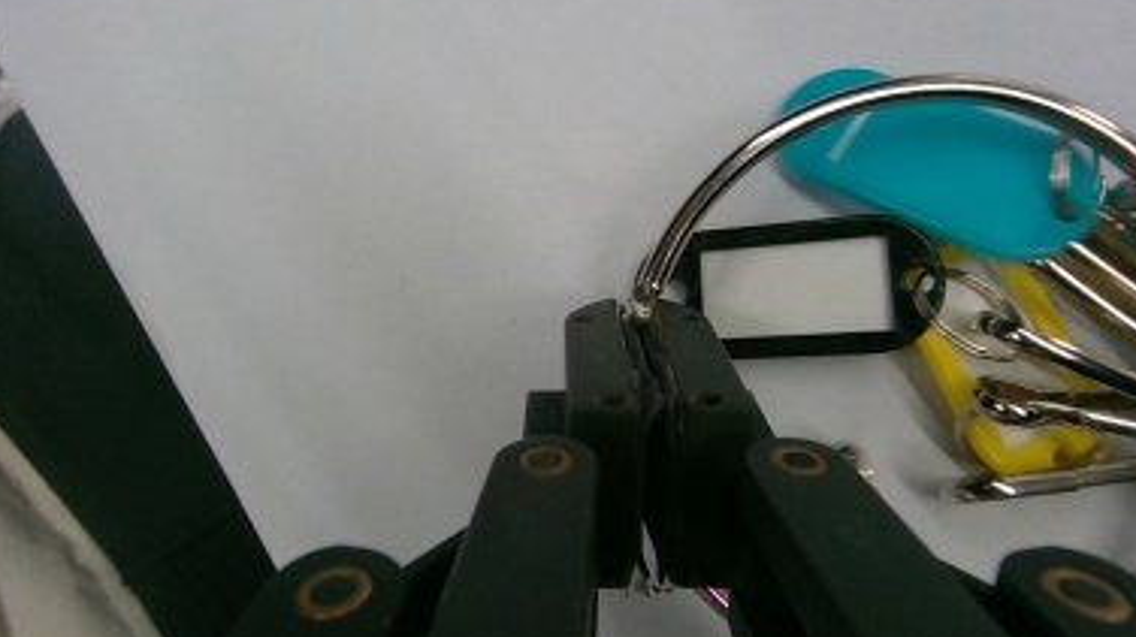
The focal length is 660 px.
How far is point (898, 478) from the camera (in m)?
0.108
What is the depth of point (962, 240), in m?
0.103
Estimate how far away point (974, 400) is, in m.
0.102
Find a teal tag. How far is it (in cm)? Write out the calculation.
Pixel: (947, 164)
Edges: (924, 228), (965, 104)
Size in the image = sqrt((965 - 924)^2 + (228 - 104)^2) = 131 px
Actual size ≈ 2.2 cm
Distance = focal length * actual size / size in the image = 660 * 2.2 / 131 = 11.1 cm
